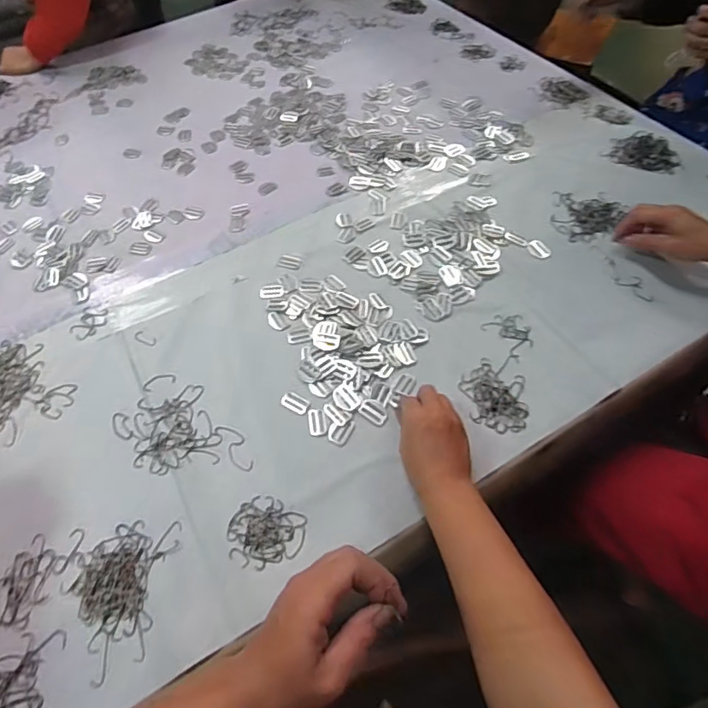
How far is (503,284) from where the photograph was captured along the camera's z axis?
0.730 metres

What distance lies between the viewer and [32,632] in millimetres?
499

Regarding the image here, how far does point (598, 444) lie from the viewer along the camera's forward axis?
692 mm

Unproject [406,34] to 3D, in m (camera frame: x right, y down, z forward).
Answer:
(0.121, -0.738, 1.117)

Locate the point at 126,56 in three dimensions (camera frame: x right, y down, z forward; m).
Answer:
(-0.528, -0.692, 1.066)

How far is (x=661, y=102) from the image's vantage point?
42.49 inches

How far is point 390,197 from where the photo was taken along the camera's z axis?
2.693 feet

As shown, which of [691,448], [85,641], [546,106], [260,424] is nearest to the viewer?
[85,641]

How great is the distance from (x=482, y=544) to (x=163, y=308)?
0.486m

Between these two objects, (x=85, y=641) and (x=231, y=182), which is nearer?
(x=85, y=641)

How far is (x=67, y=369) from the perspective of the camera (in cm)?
64.4

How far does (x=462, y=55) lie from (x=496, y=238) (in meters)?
0.558

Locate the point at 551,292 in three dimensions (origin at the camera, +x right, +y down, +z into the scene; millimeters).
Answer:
(265, -89, 730)

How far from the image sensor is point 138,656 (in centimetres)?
49.7

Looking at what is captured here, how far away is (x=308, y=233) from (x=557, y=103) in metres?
0.567

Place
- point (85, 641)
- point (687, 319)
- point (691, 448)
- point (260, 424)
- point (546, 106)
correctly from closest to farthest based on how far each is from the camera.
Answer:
point (85, 641)
point (260, 424)
point (687, 319)
point (691, 448)
point (546, 106)

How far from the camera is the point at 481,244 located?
76.3 cm

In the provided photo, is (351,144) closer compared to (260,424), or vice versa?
(260,424)

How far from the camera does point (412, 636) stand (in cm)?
63.5

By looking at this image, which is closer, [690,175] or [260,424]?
[260,424]

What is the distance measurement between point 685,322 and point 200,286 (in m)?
0.633

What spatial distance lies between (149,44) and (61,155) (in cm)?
43.4

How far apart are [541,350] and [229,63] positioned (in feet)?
2.946
